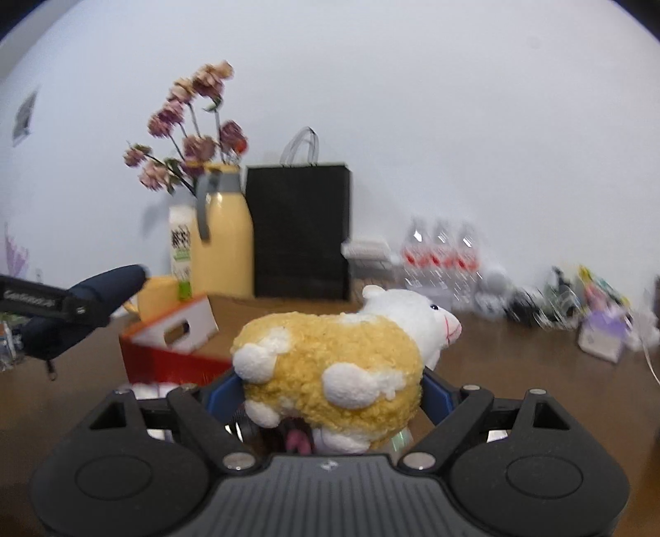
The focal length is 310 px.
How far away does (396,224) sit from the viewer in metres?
0.735

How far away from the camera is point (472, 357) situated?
46.2 cm

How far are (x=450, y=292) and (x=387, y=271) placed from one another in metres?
0.149

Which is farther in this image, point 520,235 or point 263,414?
point 520,235

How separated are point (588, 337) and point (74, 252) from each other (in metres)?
1.741

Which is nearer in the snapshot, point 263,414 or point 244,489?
point 244,489

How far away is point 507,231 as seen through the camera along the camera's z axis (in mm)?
680

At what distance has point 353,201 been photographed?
741 millimetres

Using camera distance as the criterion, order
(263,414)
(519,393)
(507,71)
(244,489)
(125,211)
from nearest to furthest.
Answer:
(244,489)
(263,414)
(519,393)
(507,71)
(125,211)

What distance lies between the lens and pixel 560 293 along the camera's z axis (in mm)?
618

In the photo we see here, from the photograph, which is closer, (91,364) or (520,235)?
(91,364)

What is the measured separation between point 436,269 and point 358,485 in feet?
2.280

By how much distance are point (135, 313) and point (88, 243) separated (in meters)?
0.704

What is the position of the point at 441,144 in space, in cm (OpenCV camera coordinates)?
(27.6, -38.3, 66.3)

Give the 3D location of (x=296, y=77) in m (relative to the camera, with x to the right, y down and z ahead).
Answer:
(-0.094, -0.604, 0.678)

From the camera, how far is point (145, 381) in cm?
30.0

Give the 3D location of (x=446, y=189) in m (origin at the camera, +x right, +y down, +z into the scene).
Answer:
(0.288, -0.269, 0.688)

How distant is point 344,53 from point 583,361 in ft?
3.030

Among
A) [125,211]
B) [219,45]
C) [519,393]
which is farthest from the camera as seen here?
[125,211]

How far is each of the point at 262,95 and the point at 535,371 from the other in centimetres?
91.0

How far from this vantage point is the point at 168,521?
0.035 m

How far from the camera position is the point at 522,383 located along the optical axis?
0.369 metres

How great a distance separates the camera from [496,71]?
22.42 inches
